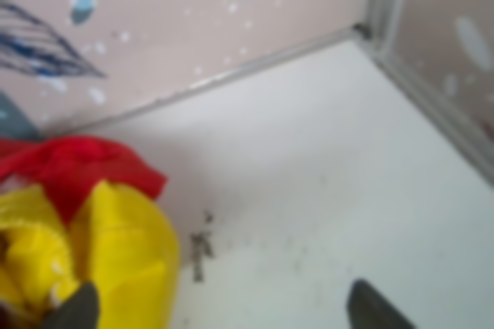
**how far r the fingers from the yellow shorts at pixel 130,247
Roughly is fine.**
114 millimetres

